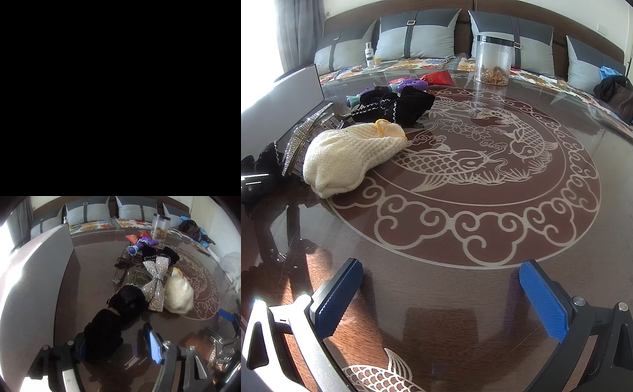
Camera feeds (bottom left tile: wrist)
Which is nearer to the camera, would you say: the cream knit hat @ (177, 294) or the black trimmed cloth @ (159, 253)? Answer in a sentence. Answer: For the cream knit hat @ (177, 294) versus the black trimmed cloth @ (159, 253), closer to the camera is the cream knit hat.
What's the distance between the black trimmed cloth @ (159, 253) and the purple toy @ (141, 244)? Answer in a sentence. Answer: The actual distance between the black trimmed cloth @ (159, 253) and the purple toy @ (141, 244) is close to 49 millimetres.
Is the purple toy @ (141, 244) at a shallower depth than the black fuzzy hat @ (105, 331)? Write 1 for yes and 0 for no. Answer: 0
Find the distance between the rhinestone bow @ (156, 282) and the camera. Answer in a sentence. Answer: From the lens, the rhinestone bow @ (156, 282) is about 113 millimetres away.
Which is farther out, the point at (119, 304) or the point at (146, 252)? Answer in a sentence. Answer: Of the point at (119, 304) and the point at (146, 252), the one sitting further away is the point at (146, 252).
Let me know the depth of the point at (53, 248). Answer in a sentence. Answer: The image puts the point at (53, 248) at a depth of 128 millimetres.
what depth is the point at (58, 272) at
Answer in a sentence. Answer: The depth at the point at (58, 272) is 159 millimetres.
